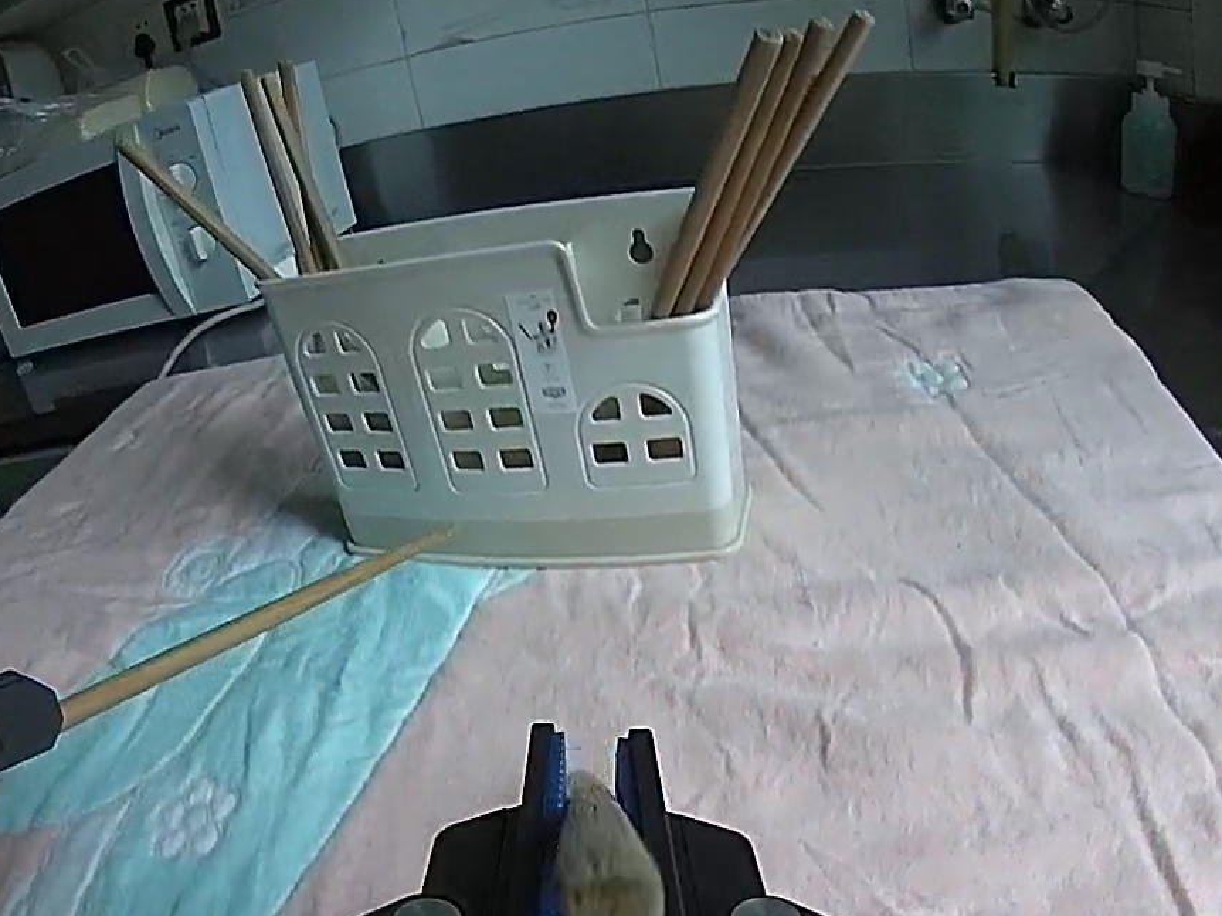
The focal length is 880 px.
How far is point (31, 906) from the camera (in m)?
0.265
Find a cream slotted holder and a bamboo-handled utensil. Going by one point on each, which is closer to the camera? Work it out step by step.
Cream slotted holder: at (482, 373), depth ≈ 33.9 cm
Bamboo-handled utensil: at (766, 40), depth ≈ 20.7 cm
Comparison: 20.7 < 33.9
Closer: bamboo-handled utensil
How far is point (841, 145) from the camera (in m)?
1.004
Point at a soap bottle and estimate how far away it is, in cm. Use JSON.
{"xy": [1151, 136], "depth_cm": 75.4}
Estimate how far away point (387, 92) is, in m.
1.068
